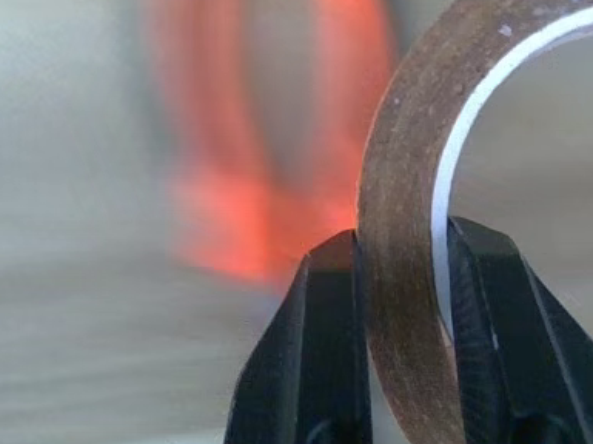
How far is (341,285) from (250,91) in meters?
0.07

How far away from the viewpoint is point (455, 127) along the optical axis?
95 mm

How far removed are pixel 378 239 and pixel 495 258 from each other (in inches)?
0.79

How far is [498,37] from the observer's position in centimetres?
9.4

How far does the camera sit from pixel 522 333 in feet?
0.22

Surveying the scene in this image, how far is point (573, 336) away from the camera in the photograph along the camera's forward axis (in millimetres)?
68

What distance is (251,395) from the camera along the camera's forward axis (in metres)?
0.07

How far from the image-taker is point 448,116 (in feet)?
0.31

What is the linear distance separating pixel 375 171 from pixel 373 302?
0.02 metres

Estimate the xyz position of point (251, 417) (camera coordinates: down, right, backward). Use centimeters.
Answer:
(2.1, -0.5, -6.6)

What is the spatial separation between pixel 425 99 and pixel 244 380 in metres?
0.05

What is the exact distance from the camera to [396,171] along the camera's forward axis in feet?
0.31

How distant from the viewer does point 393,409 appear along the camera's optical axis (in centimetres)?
9.6

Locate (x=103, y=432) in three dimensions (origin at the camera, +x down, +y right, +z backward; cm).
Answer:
(4.7, -4.3, -14.3)

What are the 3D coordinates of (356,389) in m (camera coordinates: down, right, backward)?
(0.018, 0.006, -0.065)

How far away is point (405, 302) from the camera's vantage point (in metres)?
0.09
